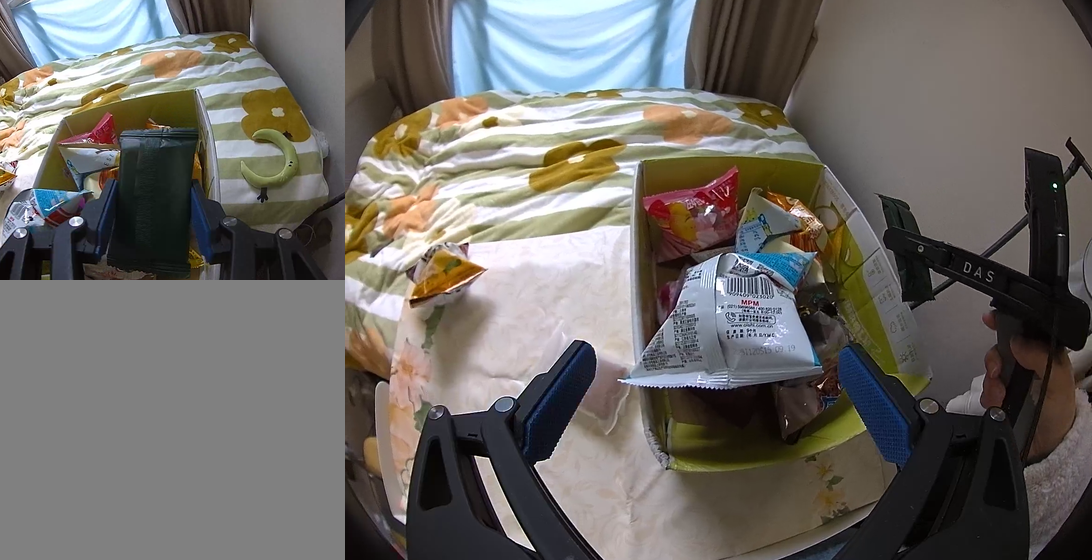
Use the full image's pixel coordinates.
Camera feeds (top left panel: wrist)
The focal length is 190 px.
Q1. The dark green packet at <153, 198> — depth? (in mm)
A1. 109 mm

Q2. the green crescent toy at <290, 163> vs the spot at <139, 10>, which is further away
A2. The spot at <139, 10>

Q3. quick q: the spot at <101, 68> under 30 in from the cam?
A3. No

